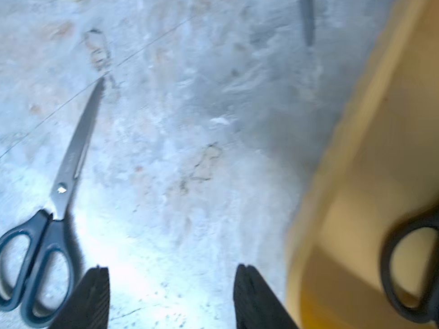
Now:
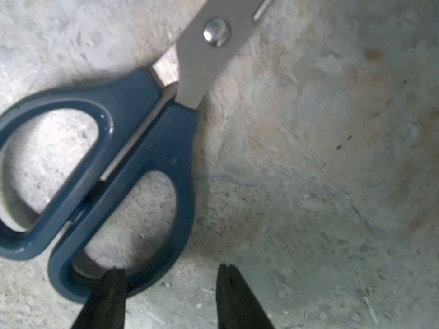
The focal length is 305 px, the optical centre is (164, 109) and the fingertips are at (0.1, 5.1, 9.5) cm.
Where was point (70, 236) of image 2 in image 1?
[25, 292]
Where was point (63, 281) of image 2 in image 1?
[28, 317]
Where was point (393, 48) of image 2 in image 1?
[145, 164]
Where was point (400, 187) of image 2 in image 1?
[166, 225]
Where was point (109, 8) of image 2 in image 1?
[37, 169]
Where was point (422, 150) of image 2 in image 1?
[170, 206]
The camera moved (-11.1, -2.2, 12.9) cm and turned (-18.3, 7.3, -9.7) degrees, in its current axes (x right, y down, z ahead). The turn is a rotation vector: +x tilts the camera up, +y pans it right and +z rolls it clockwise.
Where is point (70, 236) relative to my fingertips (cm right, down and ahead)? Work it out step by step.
In image 1: (25, 292)
Lens distortion: small, but non-square pixels can throw off triangulation
Depth: about 9.6 cm
Right of the camera: about -3.0 cm
Down from the camera: about 3.7 cm
From the fingertips = (right, down, depth) - fingertips = (-3.0, 3.7, 9.6) - (0.1, 5.1, 9.5) = (-3.1, -1.4, 0.1) cm
Between the fingers? maybe
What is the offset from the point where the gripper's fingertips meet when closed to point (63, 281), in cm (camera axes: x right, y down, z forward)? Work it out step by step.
In image 1: (28, 317)
Lens distortion: small, but non-square pixels can throw off triangulation
Depth: about 9.9 cm
Right of the camera: about -3.3 cm
Down from the camera: about 5.2 cm
From the fingertips = (right, down, depth) - fingertips = (-3.3, 5.2, 9.9) - (0.1, 5.1, 9.5) = (-3.4, 0.1, 0.4) cm
Between the fingers? maybe
